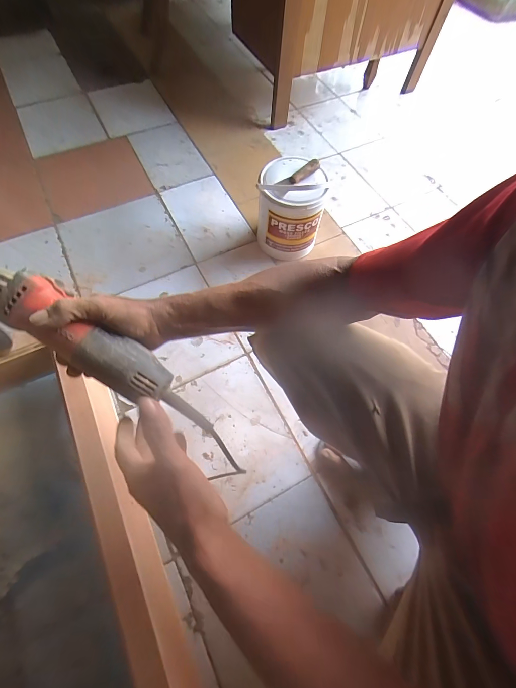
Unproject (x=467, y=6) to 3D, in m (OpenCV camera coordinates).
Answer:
(0.980, -1.578, 1.432)

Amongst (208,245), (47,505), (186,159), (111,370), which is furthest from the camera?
(186,159)

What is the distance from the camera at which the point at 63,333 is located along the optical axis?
1.066 ft

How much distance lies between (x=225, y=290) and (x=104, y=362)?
157mm

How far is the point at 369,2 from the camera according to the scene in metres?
1.065

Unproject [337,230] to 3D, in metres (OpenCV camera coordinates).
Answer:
(0.246, -0.350, 0.945)

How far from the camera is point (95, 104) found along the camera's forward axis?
3.436 feet

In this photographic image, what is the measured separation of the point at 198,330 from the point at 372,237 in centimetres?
79.0

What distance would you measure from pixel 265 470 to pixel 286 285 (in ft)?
1.480

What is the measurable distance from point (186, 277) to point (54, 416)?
0.458 meters

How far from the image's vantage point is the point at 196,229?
0.903 metres

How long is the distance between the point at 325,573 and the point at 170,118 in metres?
1.383

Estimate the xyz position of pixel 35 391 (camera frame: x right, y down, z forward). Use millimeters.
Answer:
(-437, 92, 601)

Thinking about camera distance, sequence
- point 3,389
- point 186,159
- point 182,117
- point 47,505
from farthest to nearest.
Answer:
point 182,117, point 186,159, point 3,389, point 47,505

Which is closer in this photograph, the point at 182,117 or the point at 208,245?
the point at 208,245

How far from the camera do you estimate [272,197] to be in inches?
28.18

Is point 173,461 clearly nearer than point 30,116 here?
Yes

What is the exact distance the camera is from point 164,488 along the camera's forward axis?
0.858 feet

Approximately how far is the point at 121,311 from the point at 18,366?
1.414ft

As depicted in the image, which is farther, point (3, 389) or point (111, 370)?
point (3, 389)

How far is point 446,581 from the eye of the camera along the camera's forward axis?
32.6cm

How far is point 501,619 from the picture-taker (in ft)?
0.735

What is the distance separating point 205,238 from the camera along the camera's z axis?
892mm
